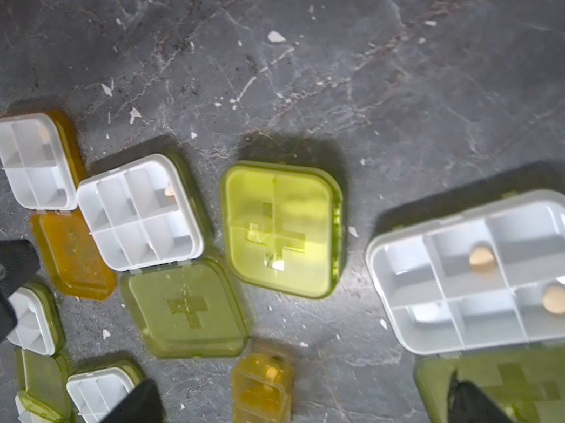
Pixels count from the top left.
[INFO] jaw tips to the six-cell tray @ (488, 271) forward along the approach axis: 72mm
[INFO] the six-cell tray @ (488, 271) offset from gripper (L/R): 80mm to the right
